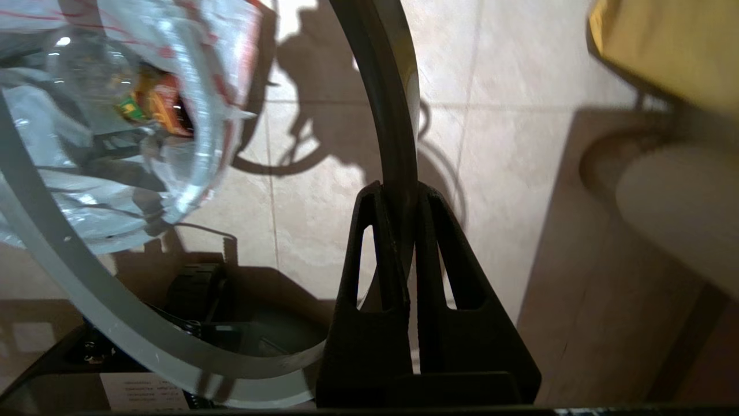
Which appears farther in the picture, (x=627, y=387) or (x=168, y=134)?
(x=627, y=387)

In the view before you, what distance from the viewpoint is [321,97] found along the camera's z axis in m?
0.55

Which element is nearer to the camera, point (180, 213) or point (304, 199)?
point (180, 213)

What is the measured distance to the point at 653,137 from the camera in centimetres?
58.7

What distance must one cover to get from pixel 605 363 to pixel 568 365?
0.292 feet

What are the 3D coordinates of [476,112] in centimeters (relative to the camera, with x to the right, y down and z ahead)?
(16.5, -15.0, 57.7)

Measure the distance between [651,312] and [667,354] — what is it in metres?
0.16

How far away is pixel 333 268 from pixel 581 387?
26.42 inches

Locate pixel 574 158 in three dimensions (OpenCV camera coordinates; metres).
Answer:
(0.346, -0.086, 0.627)

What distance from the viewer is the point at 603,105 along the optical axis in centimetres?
59.0

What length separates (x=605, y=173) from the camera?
574 millimetres

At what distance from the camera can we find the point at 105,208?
13.50 inches

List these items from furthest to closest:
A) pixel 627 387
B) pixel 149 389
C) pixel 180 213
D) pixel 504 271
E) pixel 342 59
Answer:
pixel 627 387
pixel 504 271
pixel 342 59
pixel 149 389
pixel 180 213

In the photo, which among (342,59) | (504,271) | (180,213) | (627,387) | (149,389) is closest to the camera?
(180,213)

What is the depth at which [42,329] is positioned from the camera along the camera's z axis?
0.69 m

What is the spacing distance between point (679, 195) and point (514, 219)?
0.25 m

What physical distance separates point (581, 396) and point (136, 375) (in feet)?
3.06

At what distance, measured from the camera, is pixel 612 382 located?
0.86 m

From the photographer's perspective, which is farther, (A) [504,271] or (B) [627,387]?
(B) [627,387]

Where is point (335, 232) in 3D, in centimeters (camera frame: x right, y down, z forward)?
(-6.1, 4.1, 64.7)

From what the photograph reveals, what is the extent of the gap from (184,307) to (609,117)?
2.378 ft

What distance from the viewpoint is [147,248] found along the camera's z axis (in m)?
0.64

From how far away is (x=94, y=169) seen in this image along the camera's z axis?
35.9 cm
